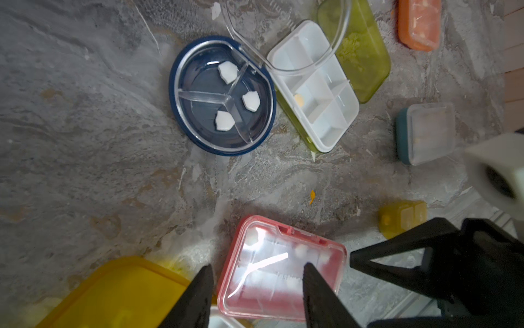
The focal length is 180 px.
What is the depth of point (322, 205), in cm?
18.5
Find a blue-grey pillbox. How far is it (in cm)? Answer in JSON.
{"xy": [425, 133], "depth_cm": 22.0}
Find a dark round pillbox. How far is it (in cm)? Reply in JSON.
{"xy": [222, 95], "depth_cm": 13.1}
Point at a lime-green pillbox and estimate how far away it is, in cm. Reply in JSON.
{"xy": [312, 85], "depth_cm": 15.4}
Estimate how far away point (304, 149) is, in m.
0.173
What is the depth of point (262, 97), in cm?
14.0
